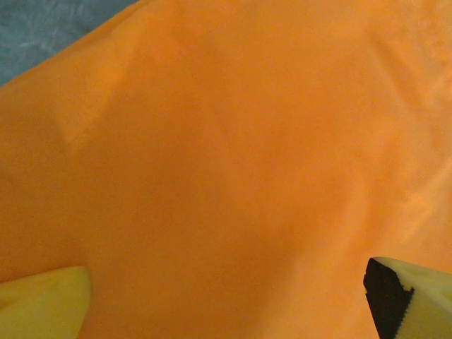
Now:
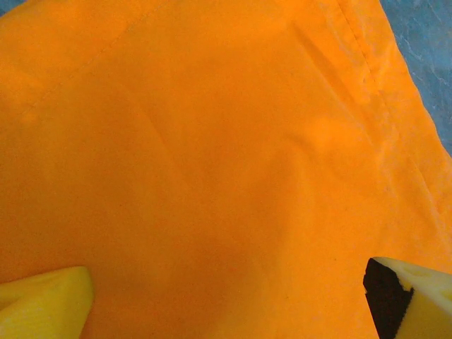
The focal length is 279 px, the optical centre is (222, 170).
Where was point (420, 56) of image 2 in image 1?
out of view
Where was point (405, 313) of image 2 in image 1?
on the gripper
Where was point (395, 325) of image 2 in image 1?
on the gripper
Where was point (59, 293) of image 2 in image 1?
on the gripper
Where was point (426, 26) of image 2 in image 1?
out of view
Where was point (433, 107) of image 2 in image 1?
out of view
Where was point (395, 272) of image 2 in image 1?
on the gripper
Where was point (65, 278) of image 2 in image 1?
on the gripper
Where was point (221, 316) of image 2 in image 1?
out of view
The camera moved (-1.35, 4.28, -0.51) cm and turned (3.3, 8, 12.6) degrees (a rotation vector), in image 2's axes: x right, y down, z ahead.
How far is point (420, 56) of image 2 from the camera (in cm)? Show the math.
Same point in image 1: out of view, so can't triangulate
Depth by eye ≈ 27.8 cm
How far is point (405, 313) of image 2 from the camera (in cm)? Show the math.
Same point in image 1: it moves with the camera, so can't triangulate
Depth by eye ≈ 7.3 cm
